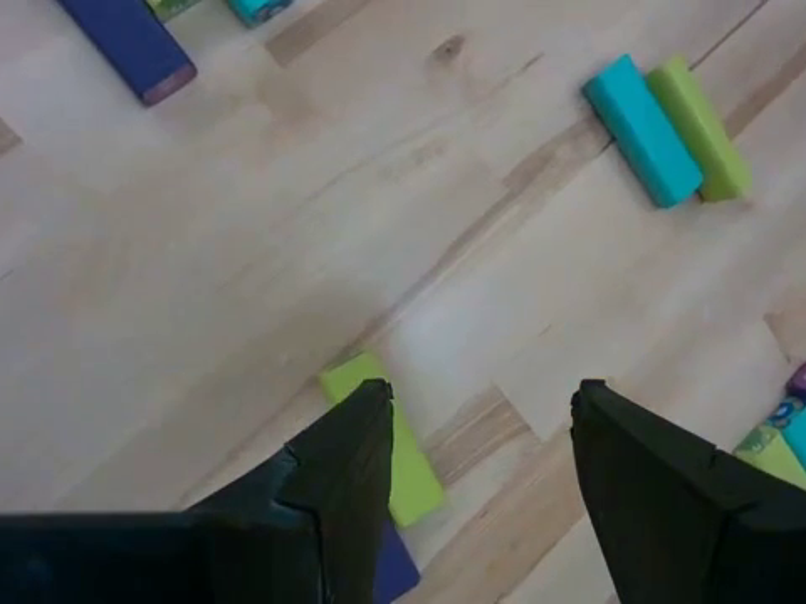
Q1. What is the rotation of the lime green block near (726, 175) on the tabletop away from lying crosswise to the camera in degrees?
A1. 53

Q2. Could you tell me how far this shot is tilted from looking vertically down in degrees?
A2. 13

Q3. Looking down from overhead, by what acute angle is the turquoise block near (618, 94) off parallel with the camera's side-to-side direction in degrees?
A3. 52

